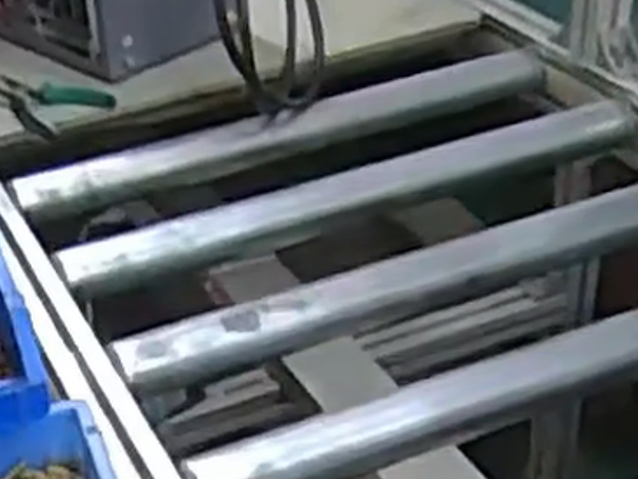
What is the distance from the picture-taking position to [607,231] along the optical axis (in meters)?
1.059

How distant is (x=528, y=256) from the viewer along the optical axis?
1.036 meters

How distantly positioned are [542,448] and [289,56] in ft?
2.002

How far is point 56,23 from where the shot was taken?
1420mm

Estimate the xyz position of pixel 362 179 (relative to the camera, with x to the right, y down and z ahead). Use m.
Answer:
(0.038, -0.054, 1.101)

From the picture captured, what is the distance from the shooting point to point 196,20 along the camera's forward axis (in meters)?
1.320

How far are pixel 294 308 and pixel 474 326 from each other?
516mm

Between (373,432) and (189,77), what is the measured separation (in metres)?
0.583

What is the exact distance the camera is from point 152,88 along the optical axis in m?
1.289

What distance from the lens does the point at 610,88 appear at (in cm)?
127.4

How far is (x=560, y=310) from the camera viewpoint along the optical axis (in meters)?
1.450

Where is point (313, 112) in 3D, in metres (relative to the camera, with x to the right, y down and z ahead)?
(-0.007, -0.129, 1.252)

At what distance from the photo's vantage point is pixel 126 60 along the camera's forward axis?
1.290 m

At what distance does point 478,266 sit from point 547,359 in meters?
0.136

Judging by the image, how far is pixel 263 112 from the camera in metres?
1.209

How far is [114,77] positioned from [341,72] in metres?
0.304

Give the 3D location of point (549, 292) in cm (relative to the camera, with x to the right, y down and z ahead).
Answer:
(26.5, 6.3, 144.7)

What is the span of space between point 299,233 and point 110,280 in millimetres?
215
